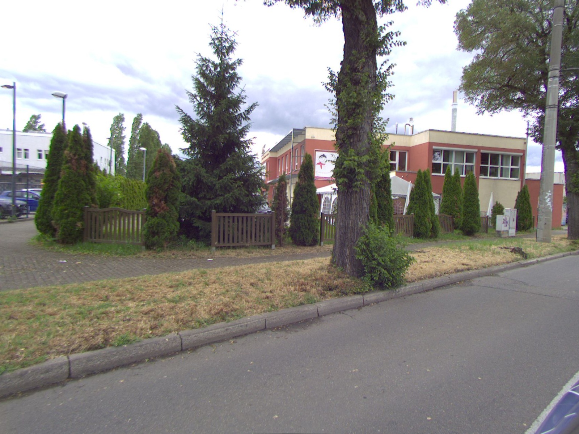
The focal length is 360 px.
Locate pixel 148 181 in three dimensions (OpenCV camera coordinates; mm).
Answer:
(-3730, -895, 9494)

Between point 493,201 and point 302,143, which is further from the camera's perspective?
point 302,143

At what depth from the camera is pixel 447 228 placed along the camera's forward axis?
59.3ft

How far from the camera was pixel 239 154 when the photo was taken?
11036 mm

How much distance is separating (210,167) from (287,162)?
2314cm

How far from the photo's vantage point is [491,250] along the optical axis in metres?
11.5

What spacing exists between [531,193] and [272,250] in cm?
2276

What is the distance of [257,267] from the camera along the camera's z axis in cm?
722

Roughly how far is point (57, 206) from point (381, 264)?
891cm

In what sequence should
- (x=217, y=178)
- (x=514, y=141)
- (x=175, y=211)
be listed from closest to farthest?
(x=175, y=211) → (x=217, y=178) → (x=514, y=141)

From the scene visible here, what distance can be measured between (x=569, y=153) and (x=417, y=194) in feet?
28.7

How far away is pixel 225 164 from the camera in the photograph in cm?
1109

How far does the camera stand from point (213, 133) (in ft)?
37.8

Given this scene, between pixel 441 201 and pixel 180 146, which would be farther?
pixel 441 201

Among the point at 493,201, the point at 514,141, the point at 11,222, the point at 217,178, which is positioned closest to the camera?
the point at 217,178

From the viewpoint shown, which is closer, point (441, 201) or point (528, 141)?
point (441, 201)

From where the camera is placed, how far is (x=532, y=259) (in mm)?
11305

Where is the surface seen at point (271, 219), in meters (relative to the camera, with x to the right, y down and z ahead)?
(-0.53, 0.08, 10.95)

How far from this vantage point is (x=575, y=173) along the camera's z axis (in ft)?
58.1

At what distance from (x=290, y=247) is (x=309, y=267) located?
4229 millimetres

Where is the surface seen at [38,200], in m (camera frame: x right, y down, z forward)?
(-7.28, -0.45, 10.47)

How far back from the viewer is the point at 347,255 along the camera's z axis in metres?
6.55

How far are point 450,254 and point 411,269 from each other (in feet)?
10.8
